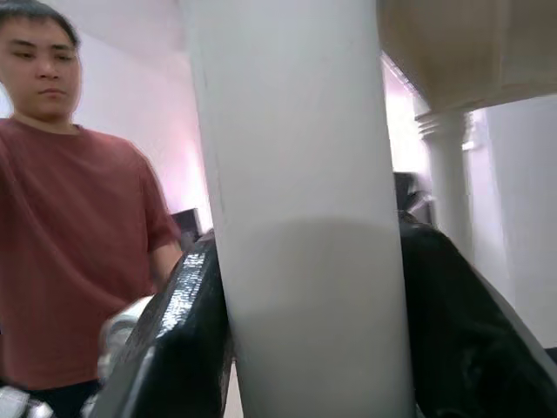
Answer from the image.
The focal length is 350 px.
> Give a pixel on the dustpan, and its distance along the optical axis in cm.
I can't spot any dustpan.
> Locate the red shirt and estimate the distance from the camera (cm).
[77, 253], 87 cm
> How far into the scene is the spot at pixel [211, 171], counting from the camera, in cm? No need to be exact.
About 6 cm.
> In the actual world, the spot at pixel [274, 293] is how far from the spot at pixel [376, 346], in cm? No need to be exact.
Just about 2 cm.
